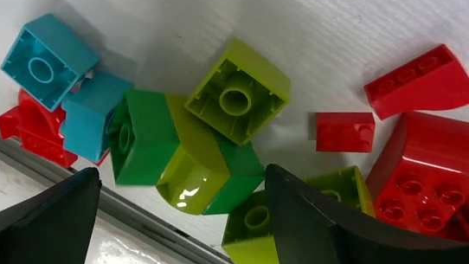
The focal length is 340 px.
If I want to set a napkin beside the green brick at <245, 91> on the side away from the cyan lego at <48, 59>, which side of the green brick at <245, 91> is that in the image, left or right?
Right.
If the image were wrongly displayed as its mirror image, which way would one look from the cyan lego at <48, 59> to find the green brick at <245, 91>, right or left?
Left.
